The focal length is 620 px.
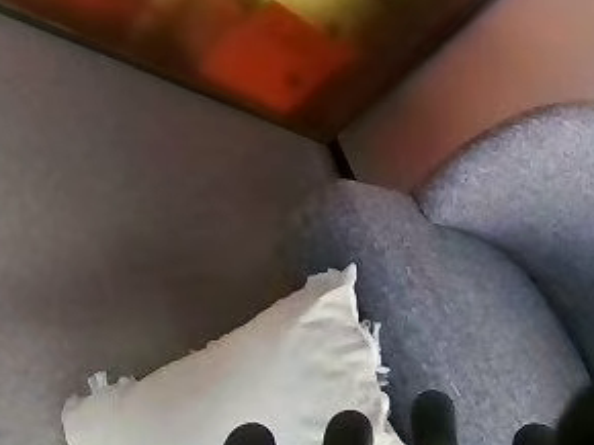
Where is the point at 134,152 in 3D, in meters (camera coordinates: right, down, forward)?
(-0.284, -0.122, 1.184)

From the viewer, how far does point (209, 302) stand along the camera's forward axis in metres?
1.099

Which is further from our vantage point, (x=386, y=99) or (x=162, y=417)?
(x=386, y=99)

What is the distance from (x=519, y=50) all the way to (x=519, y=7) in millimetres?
102

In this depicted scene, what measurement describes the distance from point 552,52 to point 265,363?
109.4cm

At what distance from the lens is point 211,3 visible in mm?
1319

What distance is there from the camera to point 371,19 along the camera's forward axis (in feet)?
4.830

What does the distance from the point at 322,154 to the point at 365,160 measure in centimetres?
11.7

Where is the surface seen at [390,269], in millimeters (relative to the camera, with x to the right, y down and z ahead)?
(118, 59, 775)

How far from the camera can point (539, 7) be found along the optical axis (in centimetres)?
142.8

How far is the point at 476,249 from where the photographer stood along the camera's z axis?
3.265 ft

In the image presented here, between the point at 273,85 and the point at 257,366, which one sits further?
the point at 273,85

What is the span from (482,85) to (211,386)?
43.45 inches

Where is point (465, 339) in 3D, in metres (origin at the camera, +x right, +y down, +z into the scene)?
(0.220, 0.151, 0.780)

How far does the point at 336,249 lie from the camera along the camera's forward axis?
79.1 centimetres

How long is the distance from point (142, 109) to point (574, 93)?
3.002 ft

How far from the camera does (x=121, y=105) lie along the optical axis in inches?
48.69

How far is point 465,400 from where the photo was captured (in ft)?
2.343

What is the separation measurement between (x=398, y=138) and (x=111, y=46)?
0.712 metres

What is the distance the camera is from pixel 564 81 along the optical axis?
1.372 m

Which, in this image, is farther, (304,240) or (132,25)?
(132,25)

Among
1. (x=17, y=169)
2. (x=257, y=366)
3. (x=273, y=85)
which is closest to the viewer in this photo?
(x=257, y=366)

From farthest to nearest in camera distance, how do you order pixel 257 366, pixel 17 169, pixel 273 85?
pixel 273 85
pixel 17 169
pixel 257 366
